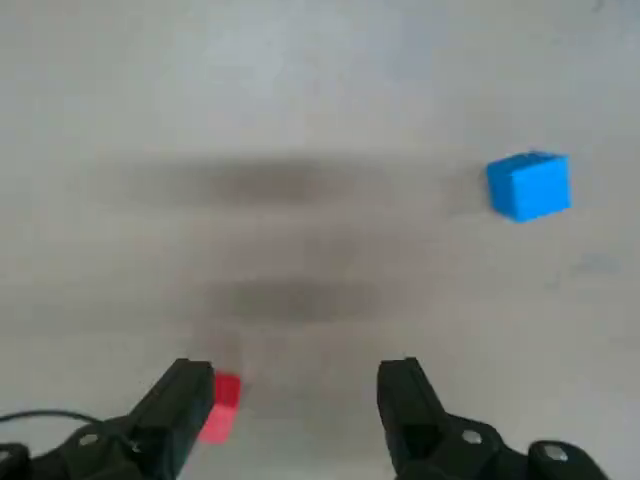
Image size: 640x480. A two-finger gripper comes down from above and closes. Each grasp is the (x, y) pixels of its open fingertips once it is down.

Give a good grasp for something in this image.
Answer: [[501, 222], [531, 138]]

